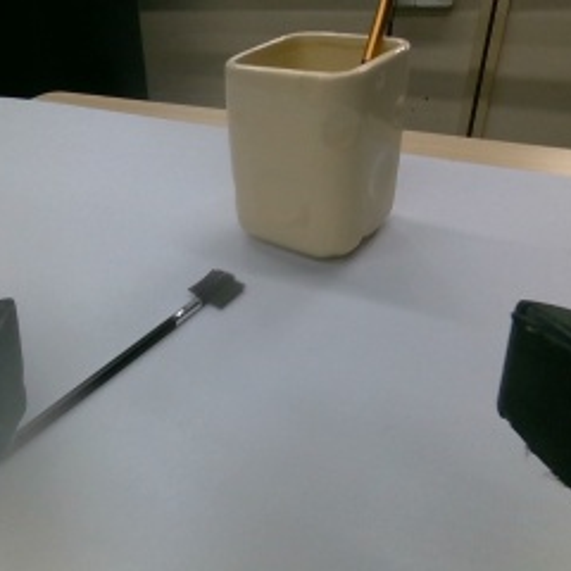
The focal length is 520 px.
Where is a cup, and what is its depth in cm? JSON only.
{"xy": [312, 101], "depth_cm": 25.2}
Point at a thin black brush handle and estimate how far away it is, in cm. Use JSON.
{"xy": [36, 424], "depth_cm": 23.3}
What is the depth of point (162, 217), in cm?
37.5
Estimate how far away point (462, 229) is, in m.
0.326
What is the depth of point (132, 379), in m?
0.250
